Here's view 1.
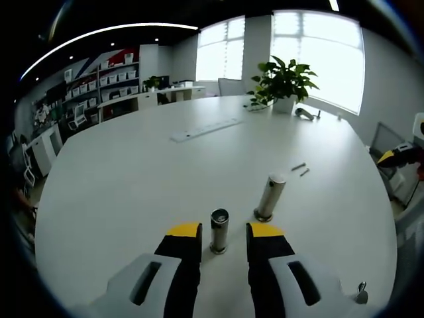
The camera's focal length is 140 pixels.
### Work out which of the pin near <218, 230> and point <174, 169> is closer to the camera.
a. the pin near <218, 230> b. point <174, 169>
a. the pin near <218, 230>

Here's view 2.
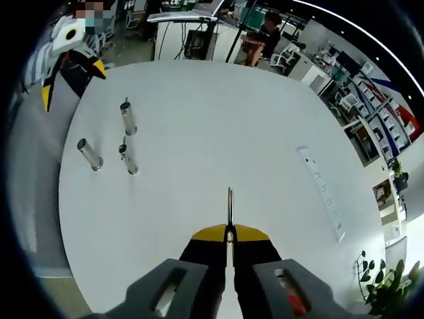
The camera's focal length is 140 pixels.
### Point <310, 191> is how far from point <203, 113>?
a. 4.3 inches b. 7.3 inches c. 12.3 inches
c. 12.3 inches

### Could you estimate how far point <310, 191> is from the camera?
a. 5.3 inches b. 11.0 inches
b. 11.0 inches

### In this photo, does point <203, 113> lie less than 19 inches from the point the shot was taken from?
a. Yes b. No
a. Yes

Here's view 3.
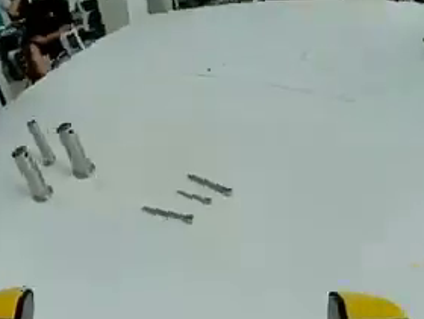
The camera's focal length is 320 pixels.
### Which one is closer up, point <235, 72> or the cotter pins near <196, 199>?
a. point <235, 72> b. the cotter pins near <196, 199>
b. the cotter pins near <196, 199>

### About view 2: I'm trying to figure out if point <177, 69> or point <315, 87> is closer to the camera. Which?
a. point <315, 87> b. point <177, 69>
b. point <177, 69>

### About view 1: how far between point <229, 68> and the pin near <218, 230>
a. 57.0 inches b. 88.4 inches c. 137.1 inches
c. 137.1 inches

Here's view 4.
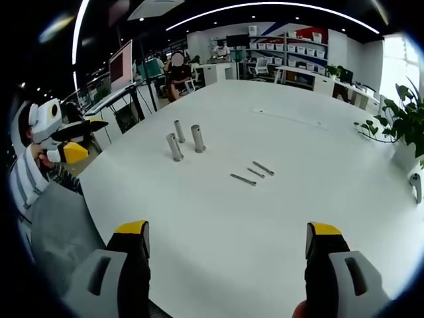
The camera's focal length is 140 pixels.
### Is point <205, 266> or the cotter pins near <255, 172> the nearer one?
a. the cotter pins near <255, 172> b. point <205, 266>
b. point <205, 266>

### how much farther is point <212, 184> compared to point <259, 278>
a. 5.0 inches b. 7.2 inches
a. 5.0 inches

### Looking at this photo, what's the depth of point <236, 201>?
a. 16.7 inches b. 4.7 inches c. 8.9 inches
c. 8.9 inches

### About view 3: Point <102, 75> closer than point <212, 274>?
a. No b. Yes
a. No

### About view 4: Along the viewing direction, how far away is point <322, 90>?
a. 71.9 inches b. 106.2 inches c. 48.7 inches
a. 71.9 inches

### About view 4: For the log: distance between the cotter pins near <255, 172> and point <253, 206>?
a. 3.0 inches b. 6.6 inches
a. 3.0 inches

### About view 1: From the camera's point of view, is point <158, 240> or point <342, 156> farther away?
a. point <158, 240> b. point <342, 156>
b. point <342, 156>

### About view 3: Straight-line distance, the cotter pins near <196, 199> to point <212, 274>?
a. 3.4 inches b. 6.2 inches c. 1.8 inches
a. 3.4 inches

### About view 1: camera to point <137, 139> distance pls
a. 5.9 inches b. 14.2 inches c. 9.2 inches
b. 14.2 inches

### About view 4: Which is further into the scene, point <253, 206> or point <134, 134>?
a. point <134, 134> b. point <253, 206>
a. point <134, 134>

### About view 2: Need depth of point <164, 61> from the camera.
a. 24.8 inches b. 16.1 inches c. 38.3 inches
b. 16.1 inches

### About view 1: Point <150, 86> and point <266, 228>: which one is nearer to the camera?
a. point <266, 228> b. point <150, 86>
a. point <266, 228>

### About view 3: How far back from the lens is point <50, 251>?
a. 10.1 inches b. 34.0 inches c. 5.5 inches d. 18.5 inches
a. 10.1 inches

